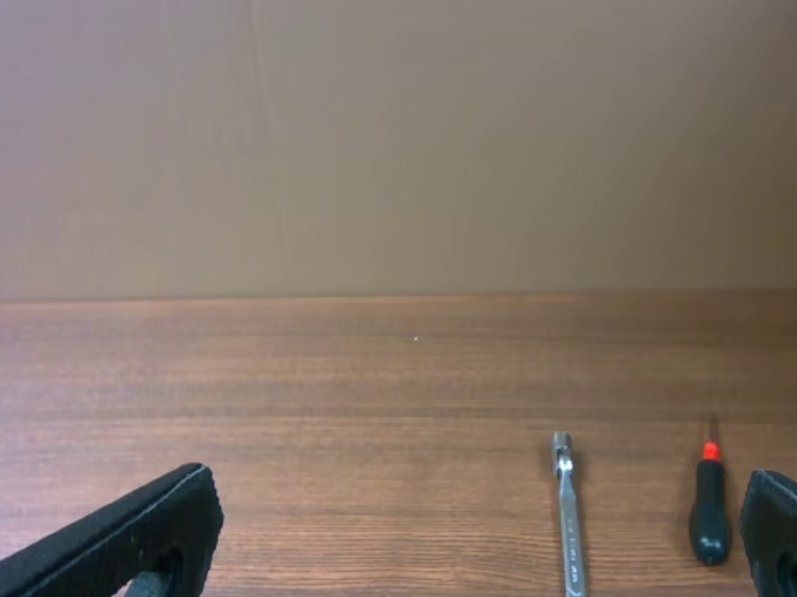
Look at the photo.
Query: If the gripper needs to retreat from the wrench @ [568, 514], does it go right or left from the camera's viewpoint?
[1] right [2] left
Result: 2
Query: Judged from the camera's view, is the sentence 'the wrench @ [568, 514] is not on the gripper's left' true or false?
[1] true [2] false
Result: 1
